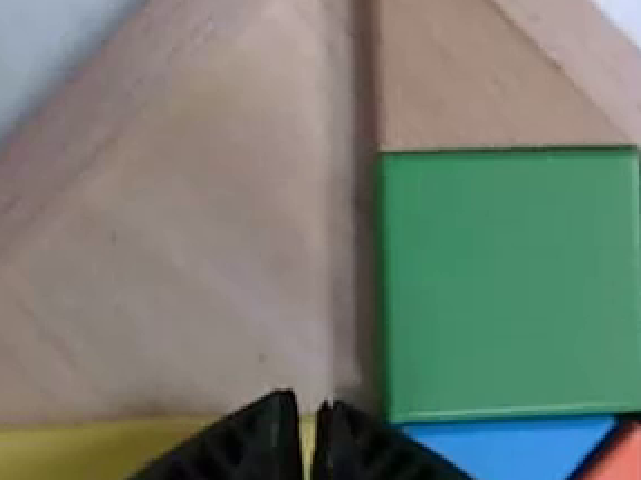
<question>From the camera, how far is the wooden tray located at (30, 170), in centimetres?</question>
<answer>About 13.5 cm from the camera.</answer>
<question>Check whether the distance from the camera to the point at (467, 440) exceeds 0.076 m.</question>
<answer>yes</answer>
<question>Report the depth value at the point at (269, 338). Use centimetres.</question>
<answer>Close to 13.7 cm.</answer>
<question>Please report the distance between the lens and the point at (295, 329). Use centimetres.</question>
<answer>That's 13.7 cm.</answer>
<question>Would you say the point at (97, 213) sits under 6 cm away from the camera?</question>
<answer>no</answer>
